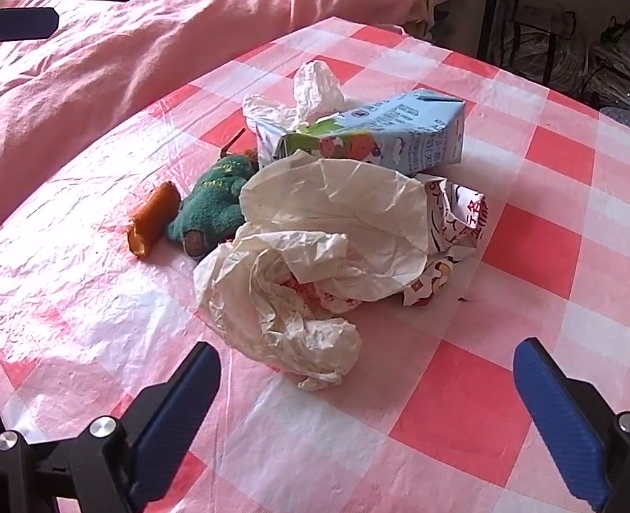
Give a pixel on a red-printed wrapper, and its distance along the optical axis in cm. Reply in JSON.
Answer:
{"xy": [455, 222], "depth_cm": 17.7}

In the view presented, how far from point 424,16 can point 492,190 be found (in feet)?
1.78

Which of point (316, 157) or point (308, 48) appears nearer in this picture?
point (316, 157)

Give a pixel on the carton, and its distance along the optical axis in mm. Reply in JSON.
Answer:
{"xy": [386, 133], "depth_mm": 181}

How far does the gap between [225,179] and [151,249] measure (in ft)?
0.21

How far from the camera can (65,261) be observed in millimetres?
216

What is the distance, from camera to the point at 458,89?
302 millimetres

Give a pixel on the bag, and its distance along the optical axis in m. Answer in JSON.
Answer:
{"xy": [316, 259], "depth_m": 0.155}

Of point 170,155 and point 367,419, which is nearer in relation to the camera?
point 367,419

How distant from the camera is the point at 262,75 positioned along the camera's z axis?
13.16 inches

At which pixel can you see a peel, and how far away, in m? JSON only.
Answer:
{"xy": [153, 219], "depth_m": 0.214}

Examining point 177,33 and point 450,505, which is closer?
point 450,505

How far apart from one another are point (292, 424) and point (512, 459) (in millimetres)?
95

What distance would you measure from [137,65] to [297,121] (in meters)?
0.20

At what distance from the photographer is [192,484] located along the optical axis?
138 millimetres

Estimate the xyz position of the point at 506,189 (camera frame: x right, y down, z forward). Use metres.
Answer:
(0.124, -0.043, 0.226)

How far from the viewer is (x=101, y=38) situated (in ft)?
1.07

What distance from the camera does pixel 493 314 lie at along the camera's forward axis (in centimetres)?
17.5

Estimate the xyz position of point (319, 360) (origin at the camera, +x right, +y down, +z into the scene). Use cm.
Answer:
(0.1, 4.2, 15.2)

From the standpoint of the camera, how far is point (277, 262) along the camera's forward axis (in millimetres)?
159

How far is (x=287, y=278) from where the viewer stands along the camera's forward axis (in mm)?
164
